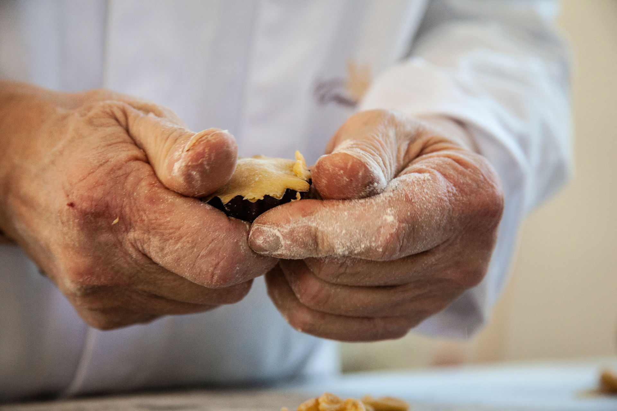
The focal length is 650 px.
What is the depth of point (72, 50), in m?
0.400
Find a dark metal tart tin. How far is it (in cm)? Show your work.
Pixel: (254, 207)
Endpoints: (208, 203), (308, 196)
Size in the image = √((308 − 208)² + (203 − 196)²) = 100 px
Physical size ≈ 4.3 cm
Depth = focal length × physical size / size in the image = 650 × 4.3 / 100 = 27.9 cm
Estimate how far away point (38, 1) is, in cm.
38.1
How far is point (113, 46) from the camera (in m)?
0.404
